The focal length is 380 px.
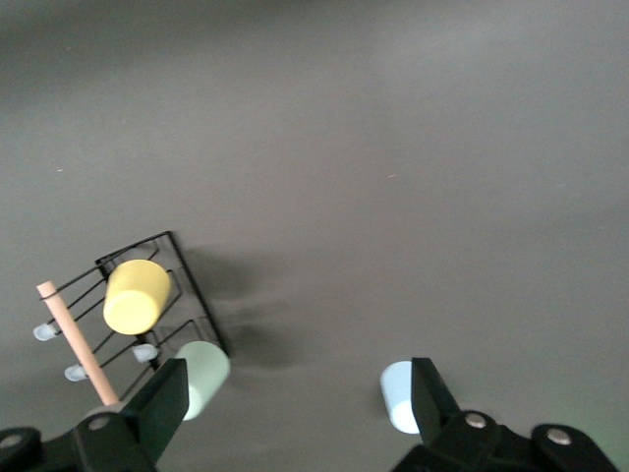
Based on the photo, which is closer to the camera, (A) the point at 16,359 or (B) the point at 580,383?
(B) the point at 580,383

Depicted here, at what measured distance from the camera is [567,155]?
496 mm

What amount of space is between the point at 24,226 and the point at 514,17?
74.7cm

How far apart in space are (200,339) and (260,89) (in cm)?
39.5

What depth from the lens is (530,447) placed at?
0.10 metres

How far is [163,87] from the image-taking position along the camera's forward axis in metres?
0.51

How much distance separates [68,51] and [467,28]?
52.0 centimetres

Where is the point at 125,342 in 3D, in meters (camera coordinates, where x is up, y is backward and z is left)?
(-0.174, -0.627, 0.318)

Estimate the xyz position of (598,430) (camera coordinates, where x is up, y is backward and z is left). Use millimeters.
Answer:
(-311, -610, -454)

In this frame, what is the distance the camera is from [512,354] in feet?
1.91

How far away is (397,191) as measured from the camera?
52.5cm

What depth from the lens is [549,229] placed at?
1.722ft

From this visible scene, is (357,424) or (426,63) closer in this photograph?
(426,63)

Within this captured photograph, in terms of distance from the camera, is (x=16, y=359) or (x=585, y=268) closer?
(x=585, y=268)

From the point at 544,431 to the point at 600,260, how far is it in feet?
1.80

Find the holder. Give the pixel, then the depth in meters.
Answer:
[186, 275], 0.584 meters

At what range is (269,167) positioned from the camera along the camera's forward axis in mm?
529

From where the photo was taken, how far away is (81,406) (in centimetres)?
67.4
